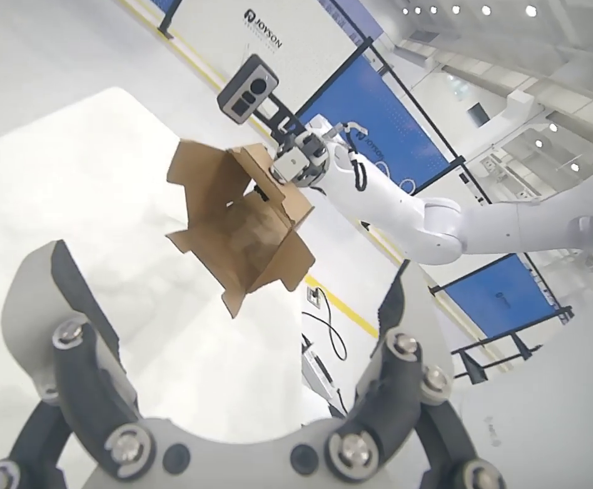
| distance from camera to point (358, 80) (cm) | 275 |
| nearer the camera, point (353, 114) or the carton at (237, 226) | carton at (237, 226) |
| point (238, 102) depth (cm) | 32 |
